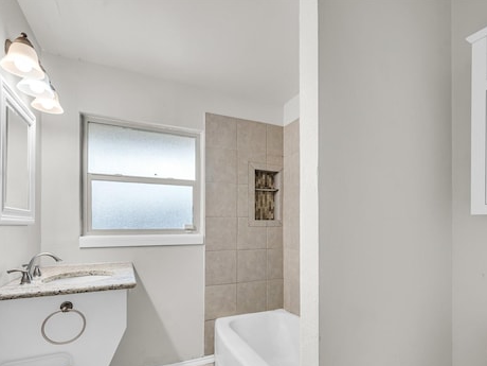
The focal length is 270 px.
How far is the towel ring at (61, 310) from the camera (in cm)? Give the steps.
Edges: (47, 342), (79, 310)
True span ≈ 22.4 cm
Span in pixels = √((79 - 47)² + (342 - 310)²) = 45 px
Depth = focal length · true span / span in pixels = 270 · 22.4 / 45 = 134.4 cm
